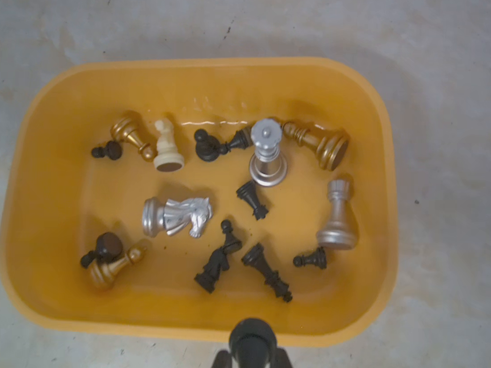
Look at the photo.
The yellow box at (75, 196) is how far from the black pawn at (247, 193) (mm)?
~139 millimeters
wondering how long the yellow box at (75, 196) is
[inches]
~9.6 inches
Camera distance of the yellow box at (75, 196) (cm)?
~24.3 centimeters
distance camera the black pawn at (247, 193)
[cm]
~23.8 centimeters
